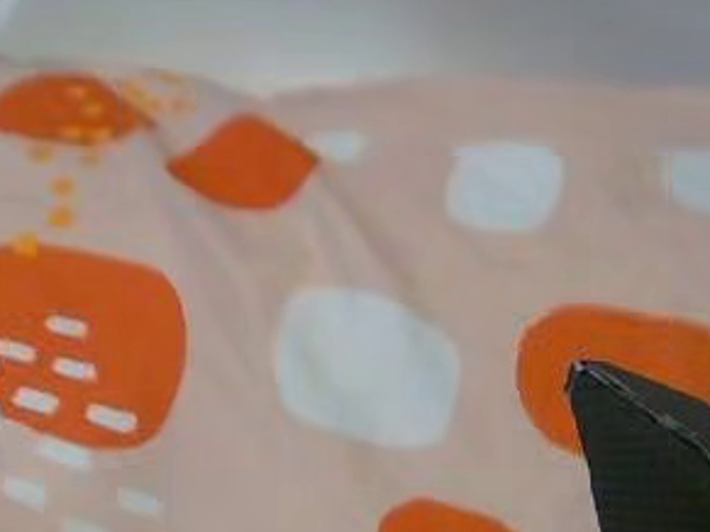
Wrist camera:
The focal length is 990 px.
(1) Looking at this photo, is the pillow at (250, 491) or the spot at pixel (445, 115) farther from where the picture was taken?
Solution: The spot at pixel (445, 115).
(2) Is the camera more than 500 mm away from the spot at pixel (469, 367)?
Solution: No.
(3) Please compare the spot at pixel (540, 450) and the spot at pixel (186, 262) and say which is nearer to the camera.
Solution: The spot at pixel (540, 450).
